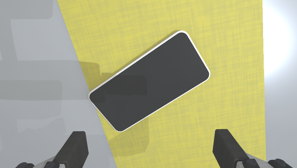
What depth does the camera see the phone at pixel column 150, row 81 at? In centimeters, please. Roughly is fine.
Around 22 cm.

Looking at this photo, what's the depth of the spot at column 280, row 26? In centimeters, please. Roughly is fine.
Around 21 cm.

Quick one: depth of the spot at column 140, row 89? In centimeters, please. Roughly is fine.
Around 22 cm.

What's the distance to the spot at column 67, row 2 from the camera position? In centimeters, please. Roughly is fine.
Around 20 cm.

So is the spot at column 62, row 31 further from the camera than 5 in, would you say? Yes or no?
Yes.

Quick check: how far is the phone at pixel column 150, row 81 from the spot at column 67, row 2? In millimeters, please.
Around 132 mm.

